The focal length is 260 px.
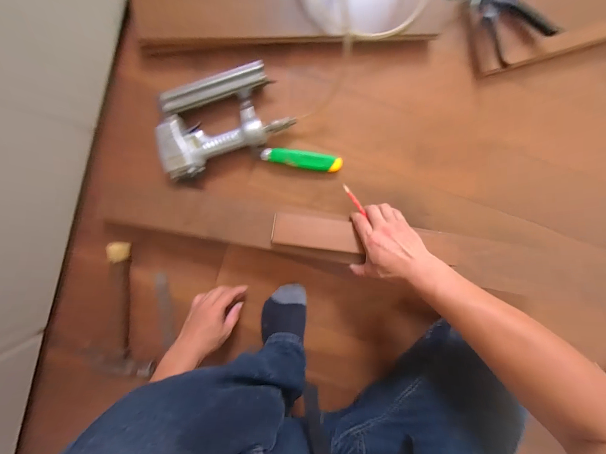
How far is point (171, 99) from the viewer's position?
0.465 m

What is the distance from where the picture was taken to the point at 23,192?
0.463m

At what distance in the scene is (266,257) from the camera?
1.923 ft

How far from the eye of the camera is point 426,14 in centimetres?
46.7

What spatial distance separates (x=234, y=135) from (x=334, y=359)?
0.537 metres

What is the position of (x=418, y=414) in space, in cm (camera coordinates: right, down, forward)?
(19.4, 31.4, 42.9)

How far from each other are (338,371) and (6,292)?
2.101 feet

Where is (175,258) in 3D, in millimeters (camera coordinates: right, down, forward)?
(-275, 68, 551)

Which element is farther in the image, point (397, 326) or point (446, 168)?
point (397, 326)

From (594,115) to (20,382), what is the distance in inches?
50.36

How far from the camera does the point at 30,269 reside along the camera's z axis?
479mm

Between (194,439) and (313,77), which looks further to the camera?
(313,77)

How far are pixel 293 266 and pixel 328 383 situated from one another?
0.274 metres

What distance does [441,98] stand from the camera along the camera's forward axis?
50.6 centimetres

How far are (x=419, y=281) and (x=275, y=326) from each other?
1.037ft

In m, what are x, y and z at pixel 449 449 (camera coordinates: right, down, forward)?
(0.234, 0.355, 0.409)

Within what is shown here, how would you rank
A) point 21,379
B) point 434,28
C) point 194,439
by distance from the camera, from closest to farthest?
point 194,439 → point 434,28 → point 21,379

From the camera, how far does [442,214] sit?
0.549 meters

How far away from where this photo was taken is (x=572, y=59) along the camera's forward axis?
0.490m

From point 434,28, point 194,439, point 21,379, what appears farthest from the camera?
point 21,379

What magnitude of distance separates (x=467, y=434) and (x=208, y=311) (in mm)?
477

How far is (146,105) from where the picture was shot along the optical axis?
506mm

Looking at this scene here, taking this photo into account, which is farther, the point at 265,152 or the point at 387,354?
the point at 387,354
